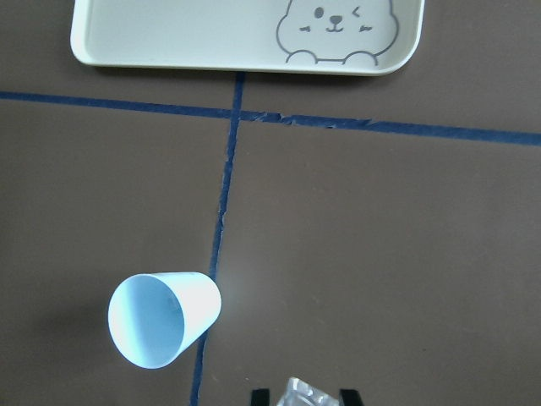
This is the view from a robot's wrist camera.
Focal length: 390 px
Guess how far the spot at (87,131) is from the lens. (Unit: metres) I'd estimate 0.45 metres.
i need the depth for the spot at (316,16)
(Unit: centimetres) The camera is 37 centimetres from the spot at (316,16).
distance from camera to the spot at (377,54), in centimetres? The depth is 35 centimetres.
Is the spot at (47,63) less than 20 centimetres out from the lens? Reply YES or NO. NO
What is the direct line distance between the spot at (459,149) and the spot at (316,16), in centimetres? The distance is about 18 centimetres.
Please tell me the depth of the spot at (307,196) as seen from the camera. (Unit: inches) Close to 14 inches.
